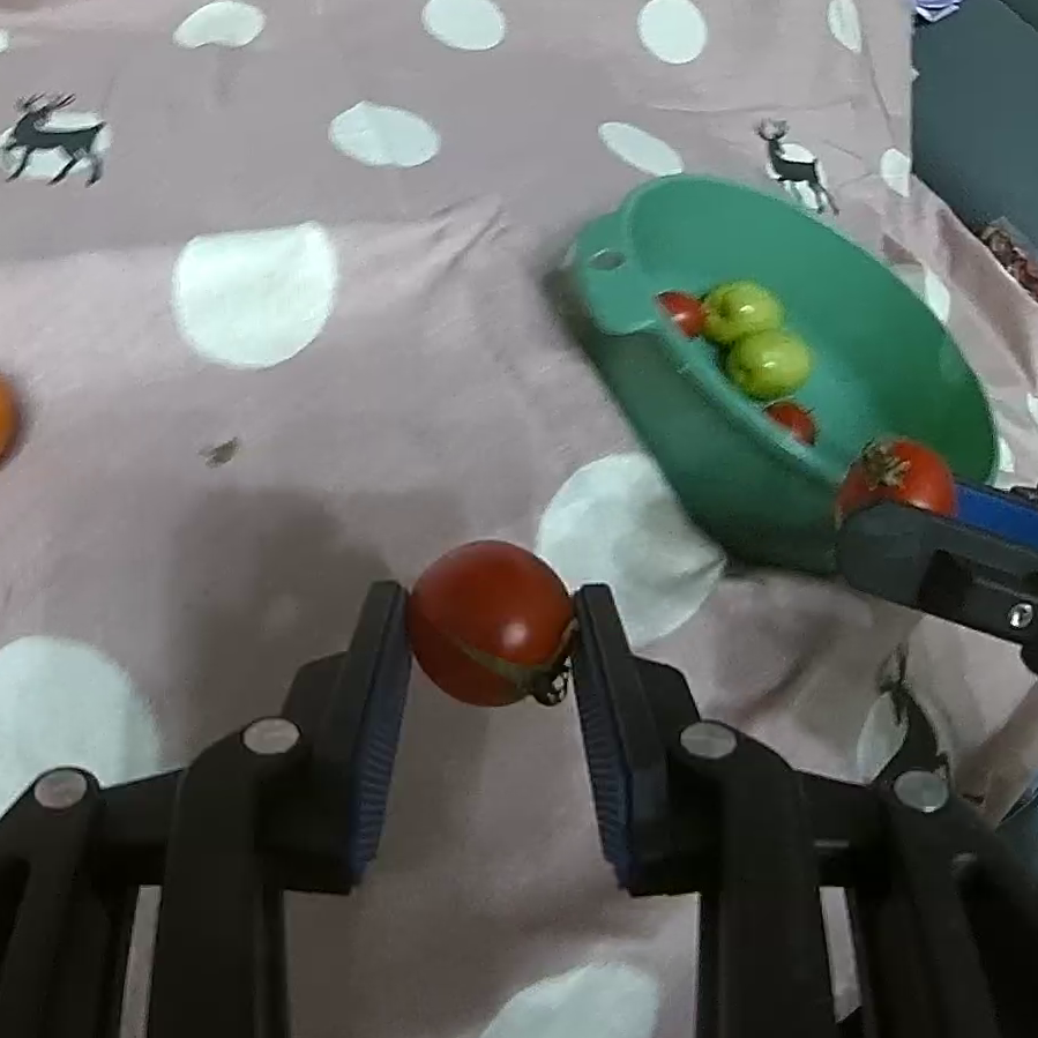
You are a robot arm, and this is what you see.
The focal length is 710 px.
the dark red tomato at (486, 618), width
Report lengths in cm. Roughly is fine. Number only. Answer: 3
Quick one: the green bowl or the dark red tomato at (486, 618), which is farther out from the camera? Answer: green bowl
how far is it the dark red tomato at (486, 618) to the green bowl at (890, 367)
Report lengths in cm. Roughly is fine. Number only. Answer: 33
